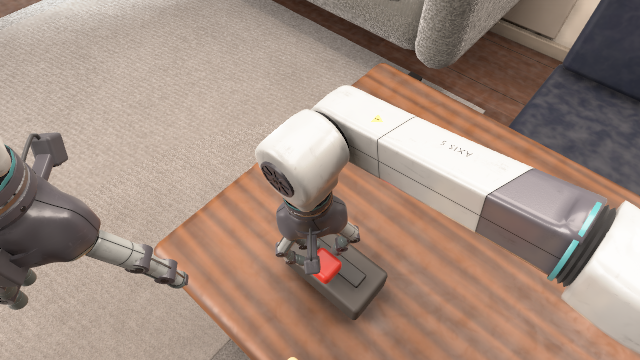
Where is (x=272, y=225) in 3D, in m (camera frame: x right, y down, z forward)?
(-0.092, 0.088, 0.750)

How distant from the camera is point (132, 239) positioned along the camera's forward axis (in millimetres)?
1558

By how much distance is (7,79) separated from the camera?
2.110 metres

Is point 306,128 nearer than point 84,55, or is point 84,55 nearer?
point 306,128

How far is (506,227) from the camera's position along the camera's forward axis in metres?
0.319

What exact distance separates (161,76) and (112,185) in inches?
28.60

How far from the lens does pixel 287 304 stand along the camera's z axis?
66.2 cm

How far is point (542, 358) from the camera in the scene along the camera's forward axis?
2.014 ft

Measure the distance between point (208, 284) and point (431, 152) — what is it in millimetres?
494

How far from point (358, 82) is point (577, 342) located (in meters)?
0.705

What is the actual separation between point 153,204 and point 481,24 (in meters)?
1.654

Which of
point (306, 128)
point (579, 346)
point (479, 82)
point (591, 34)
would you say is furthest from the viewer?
point (479, 82)

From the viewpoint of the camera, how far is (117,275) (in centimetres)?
147.1

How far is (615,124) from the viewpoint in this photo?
4.137ft

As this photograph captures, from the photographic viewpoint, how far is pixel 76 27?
93.97 inches

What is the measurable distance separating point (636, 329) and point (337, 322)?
0.448 metres

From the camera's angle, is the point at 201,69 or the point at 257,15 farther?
the point at 257,15

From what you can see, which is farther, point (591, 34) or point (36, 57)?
point (36, 57)

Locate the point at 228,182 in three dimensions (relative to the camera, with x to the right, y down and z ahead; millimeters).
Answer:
(-406, 11, 1720)

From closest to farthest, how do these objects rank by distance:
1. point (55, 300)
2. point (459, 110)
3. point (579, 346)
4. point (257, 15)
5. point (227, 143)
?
point (579, 346)
point (459, 110)
point (55, 300)
point (227, 143)
point (257, 15)

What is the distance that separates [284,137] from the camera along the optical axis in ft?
1.228

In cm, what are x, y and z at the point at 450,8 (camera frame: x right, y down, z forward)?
(51.9, -68.2, 154.2)

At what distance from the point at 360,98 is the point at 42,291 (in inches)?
61.71
